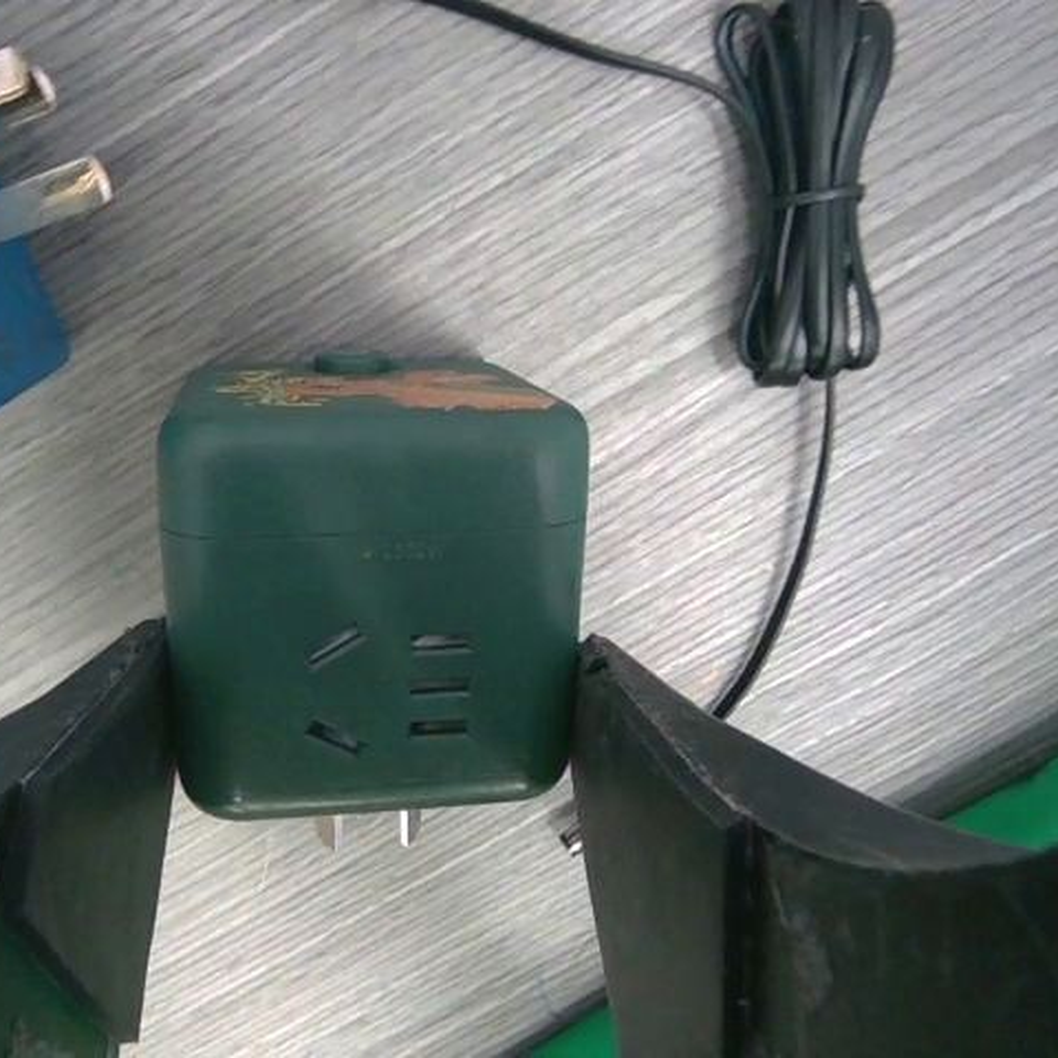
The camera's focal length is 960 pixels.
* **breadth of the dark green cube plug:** 0.054 meters
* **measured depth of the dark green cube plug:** 0.118 meters
